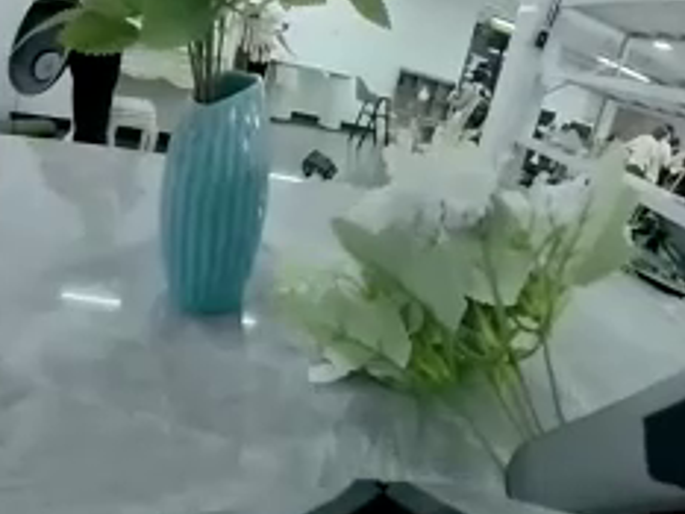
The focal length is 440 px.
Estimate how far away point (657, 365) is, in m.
0.308
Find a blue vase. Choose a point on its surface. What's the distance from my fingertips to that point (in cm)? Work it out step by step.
Where the fingertips would meet: at (411, 466), depth: about 11.0 cm
Blue vase: at (213, 198), depth: about 20.2 cm
Ahead = object depth - fingertip depth = 20.2 - 11.0 = 9.2 cm
Right of the fingertips: about -8.7 cm
Down from the fingertips: about -8.4 cm
Total distance = sqrt(ahead^2 + right^2 + down^2) = sqrt(9.2^2 + (-8.7)^2 + (-8.4)^2) = 15.2 cm
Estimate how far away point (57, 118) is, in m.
2.792
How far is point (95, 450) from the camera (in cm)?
13.9
